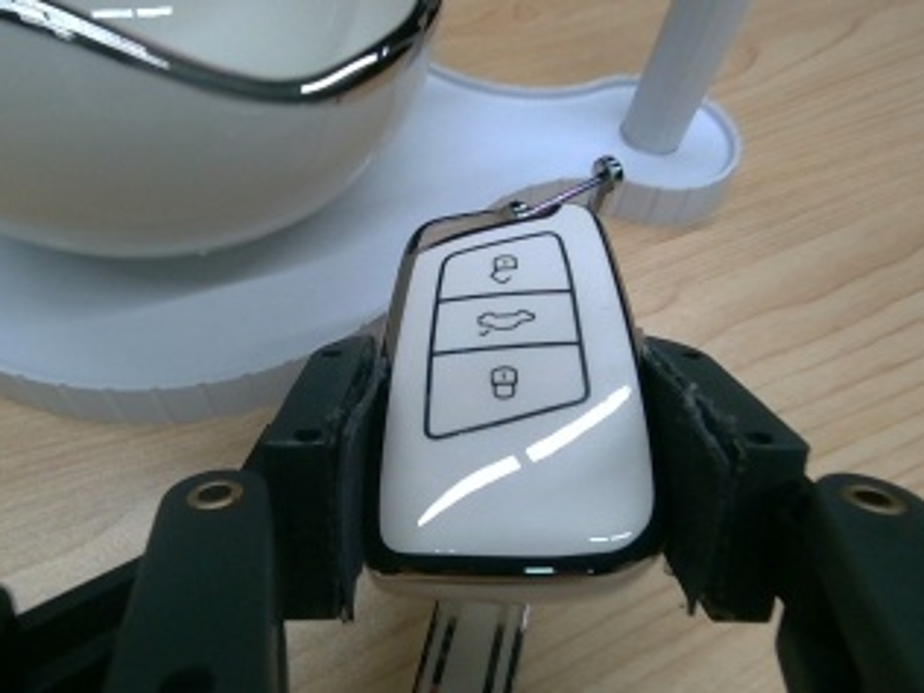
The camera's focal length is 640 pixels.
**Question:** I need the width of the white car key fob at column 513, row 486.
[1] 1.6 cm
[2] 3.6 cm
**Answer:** 2

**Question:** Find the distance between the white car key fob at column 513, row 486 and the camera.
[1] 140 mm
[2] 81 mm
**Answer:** 2

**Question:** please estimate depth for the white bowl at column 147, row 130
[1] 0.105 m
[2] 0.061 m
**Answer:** 1

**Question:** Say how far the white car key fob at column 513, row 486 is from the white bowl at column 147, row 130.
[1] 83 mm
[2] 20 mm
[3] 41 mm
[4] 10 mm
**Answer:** 1

